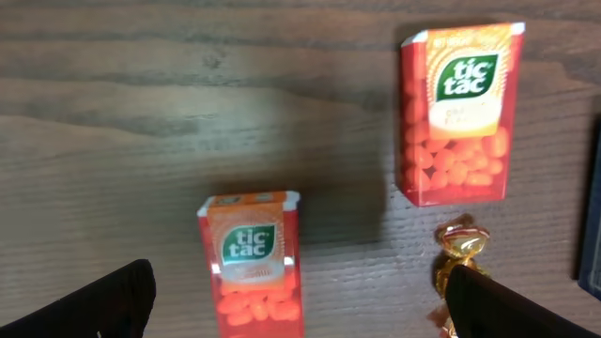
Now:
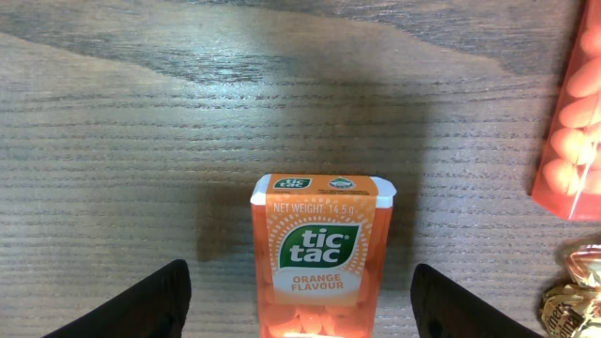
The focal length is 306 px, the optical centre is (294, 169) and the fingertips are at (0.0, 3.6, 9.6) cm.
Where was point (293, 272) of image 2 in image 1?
[234, 264]
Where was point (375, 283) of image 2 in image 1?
[295, 268]
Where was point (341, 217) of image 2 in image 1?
[261, 220]
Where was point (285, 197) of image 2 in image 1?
[220, 209]
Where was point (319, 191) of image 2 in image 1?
[245, 203]
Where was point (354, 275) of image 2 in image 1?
[278, 263]
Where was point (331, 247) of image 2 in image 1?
[258, 243]
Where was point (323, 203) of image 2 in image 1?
[246, 211]
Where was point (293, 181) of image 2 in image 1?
[229, 199]
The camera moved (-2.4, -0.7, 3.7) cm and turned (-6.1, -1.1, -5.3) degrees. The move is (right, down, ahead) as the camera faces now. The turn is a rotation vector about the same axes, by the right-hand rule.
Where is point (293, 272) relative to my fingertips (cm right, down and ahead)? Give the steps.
Match in image 1: (234, 264)
Lens distortion: small
With the camera's turn undone = (234, 264) rotated by (6.1, 1.1, 5.3) degrees = (235, 224)
Shift in x = 235 - 293 = -58 px
Pixels from centre = 235 - 294 = -59 px
Depth = (focal length × move right - pixels from centre × move ahead) / shift = (306 × (-2.4) - (-59) × 3.7) / (-58) = (-734.4 - (-218.3)) / (-58) = -516.1 / (-58) = 8.9 cm
Right of the camera = (x - centre x) × depth / focal length = (293 - 294) × 8.9 / 306 = 0.0 cm
Down from the camera = (y - centre y) × depth / focal length = (272 - 169) × 8.9 / 306 = 3.0 cm
From the fingertips = (right, down, depth) - fingertips = (0.0, 3.0, 8.9) - (0.0, 3.6, 9.6) = (0.0, -0.6, -0.7) cm
Would the fingertips close on that exact spot? yes
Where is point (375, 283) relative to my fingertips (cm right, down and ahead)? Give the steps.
Match in image 1: (295, 268)
Lens distortion: small
With the camera's turn undone = (295, 268) rotated by (6.1, 1.1, 5.3) degrees = (293, 233)
Shift in x = 293 - 375 = -82 px
Pixels from centre = 293 - 294 = -1 px
Depth = (focal length × move right - pixels from centre × move ahead) / shift = (306 × (-2.4) - (-1) × 3.7) / (-82) = (-734.4 - (-3.7)) / (-82) = -730.7 / (-82) = 8.9 cm
Right of the camera = (x - centre x) × depth / focal length = (375 - 294) × 8.9 / 306 = 2.4 cm
Down from the camera = (y - centre y) × depth / focal length = (283 - 169) × 8.9 / 306 = 3.3 cm
From the fingertips = (right, down, depth) - fingertips = (2.4, 3.3, 8.9) - (0.0, 3.6, 9.6) = (2.4, -0.3, -0.7) cm
Would the fingertips close on that exact spot? maybe
